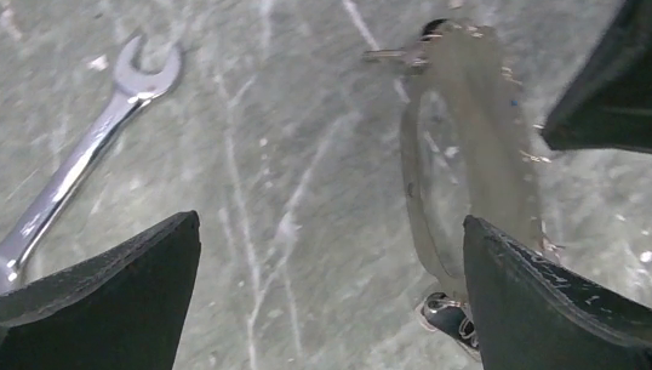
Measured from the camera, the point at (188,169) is 36.5 centimetres away.
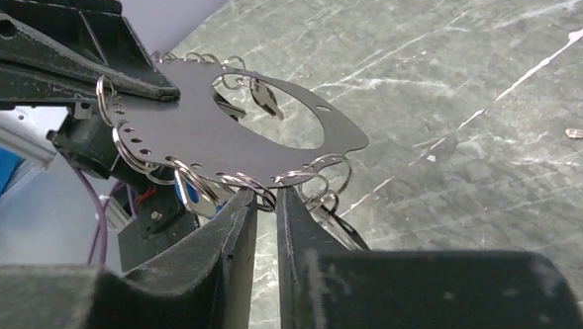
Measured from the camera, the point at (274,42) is 60.7 centimetres away.
